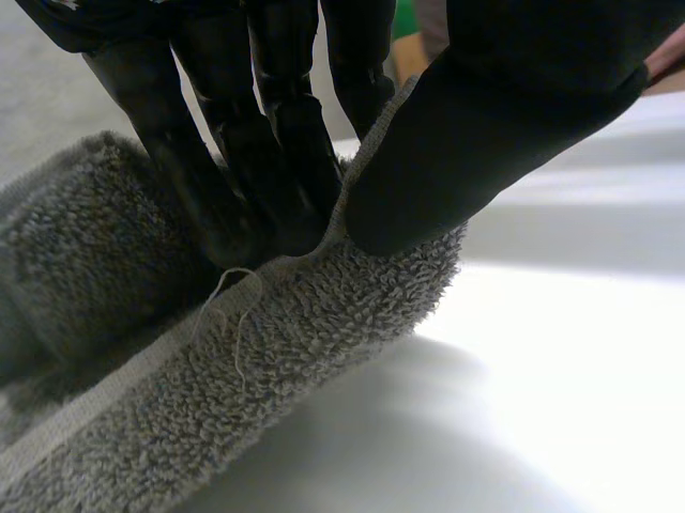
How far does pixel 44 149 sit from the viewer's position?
1.972 ft

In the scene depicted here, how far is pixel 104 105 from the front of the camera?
0.656m

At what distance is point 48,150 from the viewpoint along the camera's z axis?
0.606 meters

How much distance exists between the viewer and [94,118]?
64.8 centimetres

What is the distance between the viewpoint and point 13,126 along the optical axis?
0.573 metres

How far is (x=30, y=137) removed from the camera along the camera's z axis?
58.8 centimetres

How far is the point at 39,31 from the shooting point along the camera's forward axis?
23.15 inches

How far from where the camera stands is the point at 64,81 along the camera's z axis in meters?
0.615
